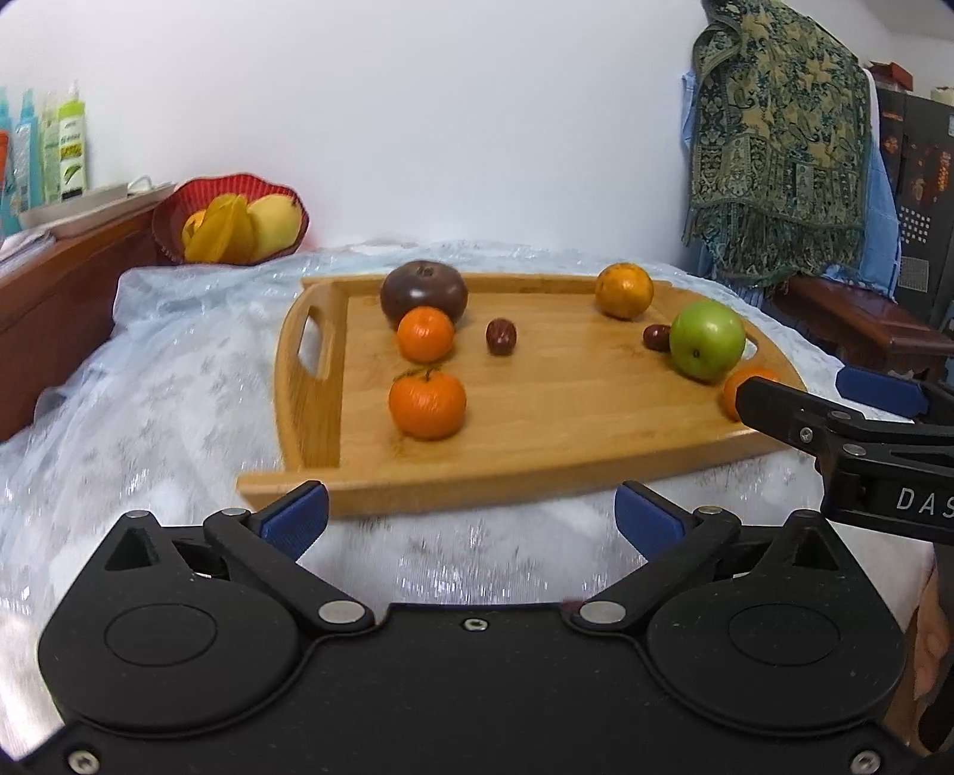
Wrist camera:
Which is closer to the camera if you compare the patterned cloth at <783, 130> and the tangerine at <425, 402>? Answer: The tangerine.
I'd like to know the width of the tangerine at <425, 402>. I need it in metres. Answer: 0.039 m.
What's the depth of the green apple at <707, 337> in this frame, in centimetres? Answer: 27.3 cm.
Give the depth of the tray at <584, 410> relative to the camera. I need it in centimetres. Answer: 26.0 cm.
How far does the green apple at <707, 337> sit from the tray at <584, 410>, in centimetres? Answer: 10.4 cm.
